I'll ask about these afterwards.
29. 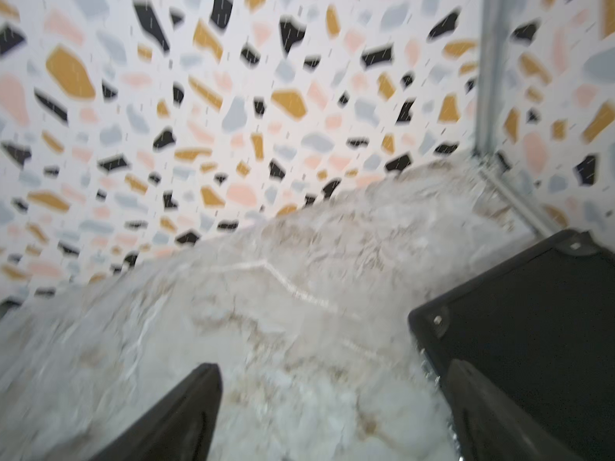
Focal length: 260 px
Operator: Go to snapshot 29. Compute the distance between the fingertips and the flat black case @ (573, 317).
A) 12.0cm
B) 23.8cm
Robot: B) 23.8cm
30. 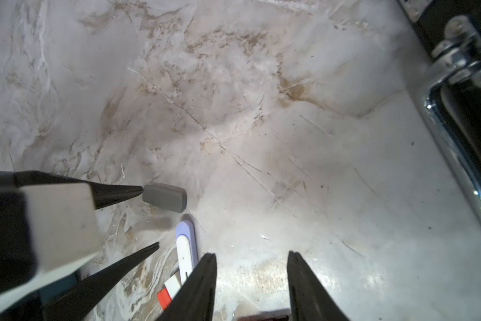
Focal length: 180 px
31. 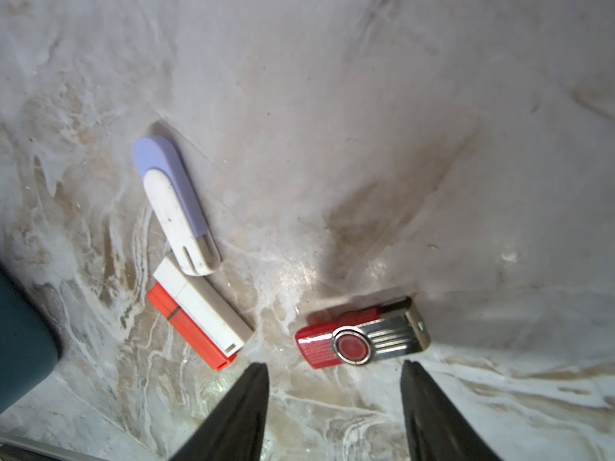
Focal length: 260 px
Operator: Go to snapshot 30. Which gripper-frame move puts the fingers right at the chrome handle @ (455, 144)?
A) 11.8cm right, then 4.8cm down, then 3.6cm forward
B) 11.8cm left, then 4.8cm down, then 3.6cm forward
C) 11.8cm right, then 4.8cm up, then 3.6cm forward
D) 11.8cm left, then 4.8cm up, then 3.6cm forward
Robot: C) 11.8cm right, then 4.8cm up, then 3.6cm forward
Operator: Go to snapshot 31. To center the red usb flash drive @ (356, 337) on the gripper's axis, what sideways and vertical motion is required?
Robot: 0.7cm right, then 0.8cm up
